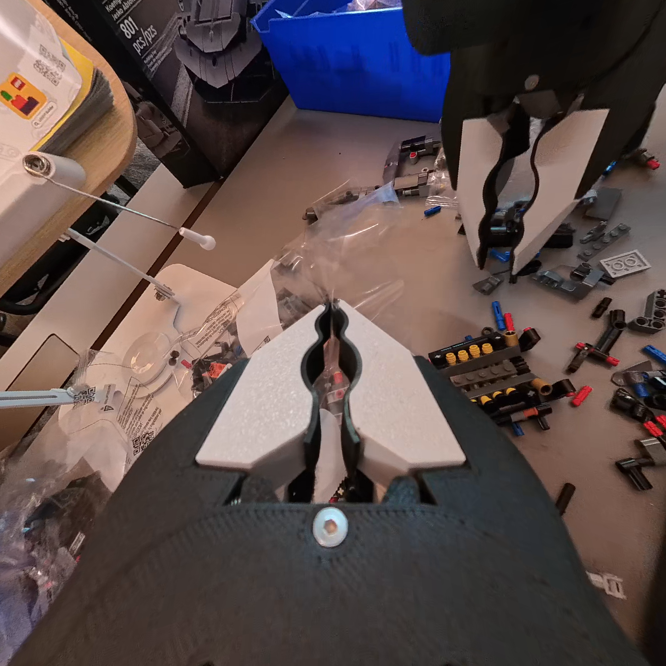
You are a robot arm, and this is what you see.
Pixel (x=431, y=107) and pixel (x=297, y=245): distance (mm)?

211 millimeters

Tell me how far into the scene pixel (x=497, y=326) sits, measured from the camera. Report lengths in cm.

21.6 centimeters

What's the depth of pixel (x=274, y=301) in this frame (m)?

0.200 meters

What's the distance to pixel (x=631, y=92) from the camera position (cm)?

12.0 centimeters

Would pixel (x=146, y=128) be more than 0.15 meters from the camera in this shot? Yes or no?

yes

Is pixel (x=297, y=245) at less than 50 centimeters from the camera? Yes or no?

yes

